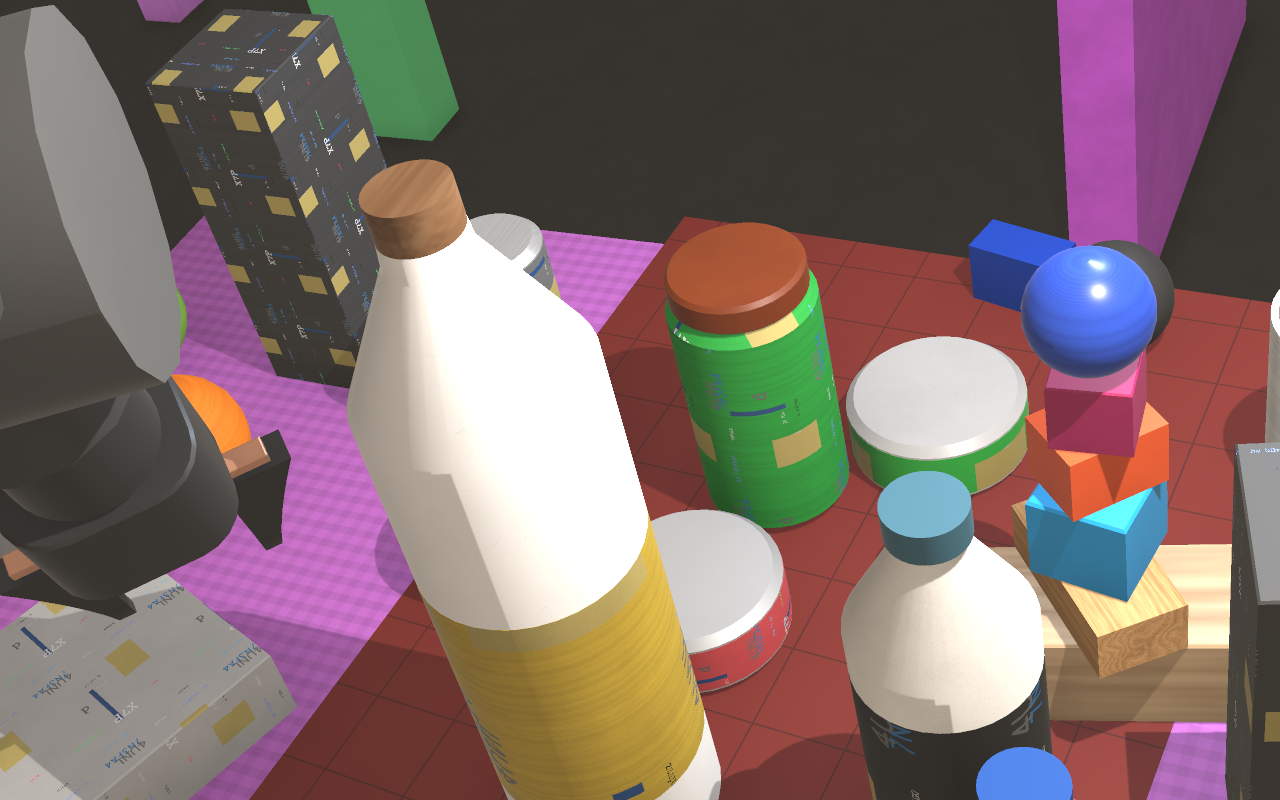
Query: need distance the cube at <1096, 411> to the can at <939, 412>
Result: I'd say 202 mm.
Query: need distance the bottle at <521, 510> to the surface at <625, 785>
Result: I'd say 153 mm.
Query: need distance the ball at <1088, 312> to the surface at <487, 217>
Result: I'd say 338 mm.
Query: need distance the surface at <1173, 68> to the surface at <602, 308>
Result: I'd say 1304 mm.
